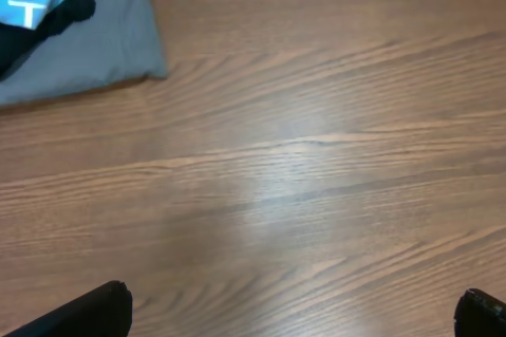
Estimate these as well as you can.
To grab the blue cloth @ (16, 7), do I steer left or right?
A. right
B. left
B
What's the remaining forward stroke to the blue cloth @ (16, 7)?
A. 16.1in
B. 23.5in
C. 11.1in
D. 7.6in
C
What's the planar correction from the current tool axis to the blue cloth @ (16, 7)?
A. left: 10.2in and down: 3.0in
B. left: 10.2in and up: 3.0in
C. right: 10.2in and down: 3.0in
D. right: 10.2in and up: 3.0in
B
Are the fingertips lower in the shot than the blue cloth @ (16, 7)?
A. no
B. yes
B
